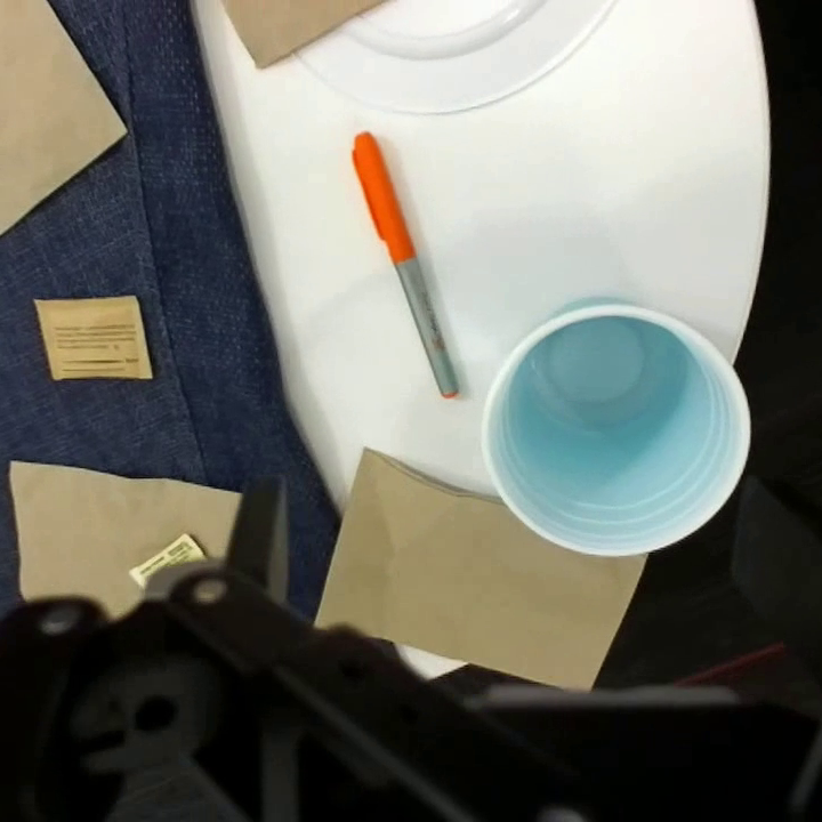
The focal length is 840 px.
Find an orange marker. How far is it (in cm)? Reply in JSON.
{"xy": [372, 172], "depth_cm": 40.5}
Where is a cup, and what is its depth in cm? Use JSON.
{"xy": [615, 420], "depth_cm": 41.1}
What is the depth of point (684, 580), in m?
1.234
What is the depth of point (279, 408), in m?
0.449
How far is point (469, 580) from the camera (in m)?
0.464
